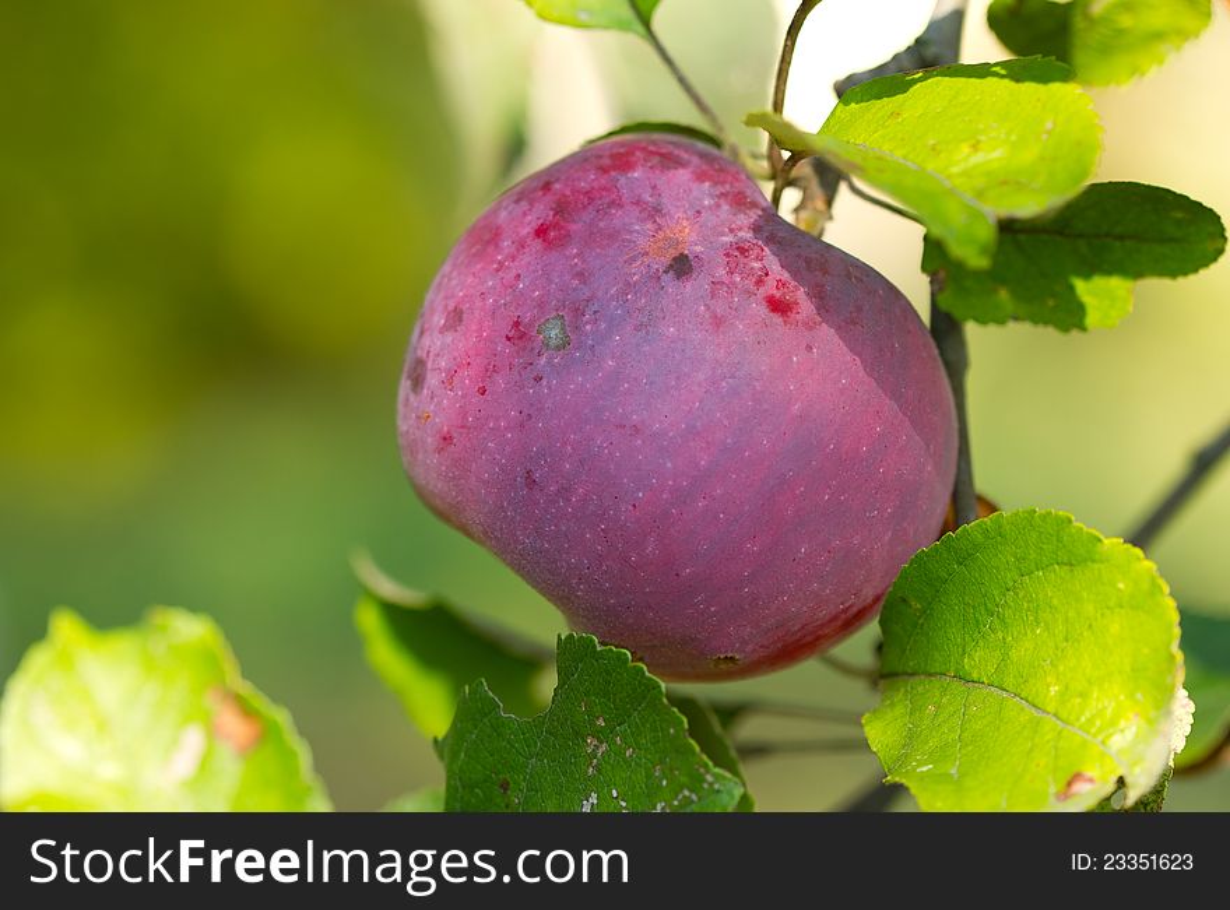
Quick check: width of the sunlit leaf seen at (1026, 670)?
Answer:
0.043 meters
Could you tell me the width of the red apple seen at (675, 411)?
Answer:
0.076 meters
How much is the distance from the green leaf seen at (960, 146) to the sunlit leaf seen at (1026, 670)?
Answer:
0.068 meters
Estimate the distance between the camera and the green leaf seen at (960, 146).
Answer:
0.230 meters
